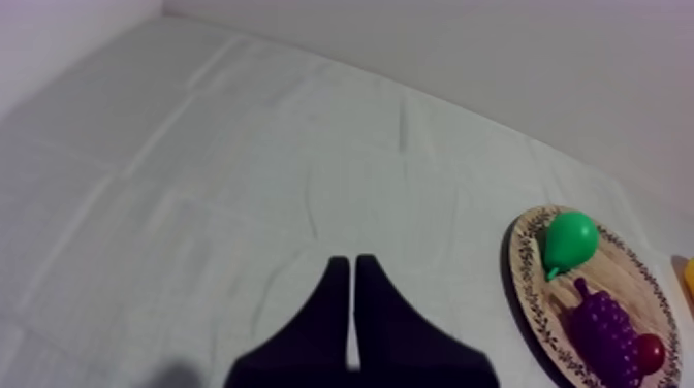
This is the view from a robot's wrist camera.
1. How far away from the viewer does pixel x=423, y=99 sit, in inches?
25.3
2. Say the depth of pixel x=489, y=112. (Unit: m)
0.667
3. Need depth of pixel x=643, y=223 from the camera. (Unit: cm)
59.3
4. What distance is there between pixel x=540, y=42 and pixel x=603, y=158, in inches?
11.1
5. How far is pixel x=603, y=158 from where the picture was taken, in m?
0.673
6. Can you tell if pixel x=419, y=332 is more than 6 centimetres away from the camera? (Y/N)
Y.
